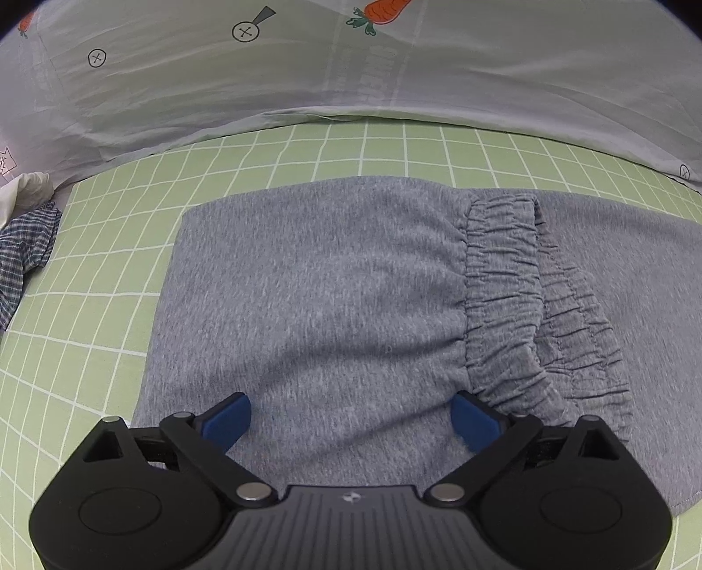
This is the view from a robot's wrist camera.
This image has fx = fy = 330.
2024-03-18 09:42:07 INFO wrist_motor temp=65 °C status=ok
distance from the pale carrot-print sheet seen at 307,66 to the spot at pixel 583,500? 38.7 centimetres
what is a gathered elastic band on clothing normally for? It stretches and grips so the garment stays snug on the body.
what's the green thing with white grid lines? It's a checked fabric surface, like a sheet or cloth, lying under the grey garment.
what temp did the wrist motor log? The wrist motor logged 65 °C.
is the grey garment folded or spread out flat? It's partly folded, with one section turned over on top of the rest.
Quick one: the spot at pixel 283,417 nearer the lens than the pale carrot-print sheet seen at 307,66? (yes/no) yes
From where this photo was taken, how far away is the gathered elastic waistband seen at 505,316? 14.3 centimetres
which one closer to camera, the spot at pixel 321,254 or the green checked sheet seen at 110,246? the spot at pixel 321,254
